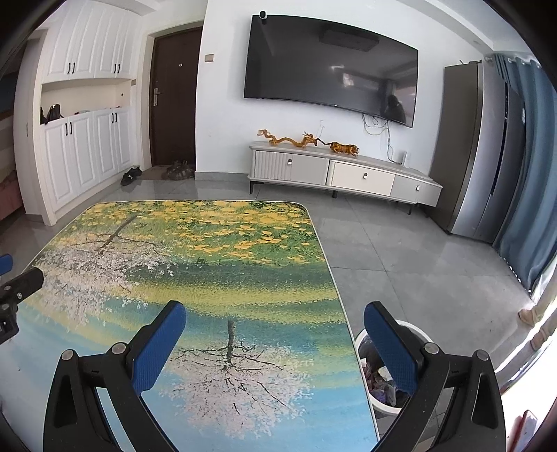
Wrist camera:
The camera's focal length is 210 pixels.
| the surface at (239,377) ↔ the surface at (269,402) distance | 0.036 m |
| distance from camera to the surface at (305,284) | 0.269 m |
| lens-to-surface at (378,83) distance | 1.329 m |
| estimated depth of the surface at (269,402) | 0.144 m |
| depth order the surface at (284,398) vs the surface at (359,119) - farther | The surface at (359,119) |
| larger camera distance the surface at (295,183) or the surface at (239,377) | The surface at (295,183) |
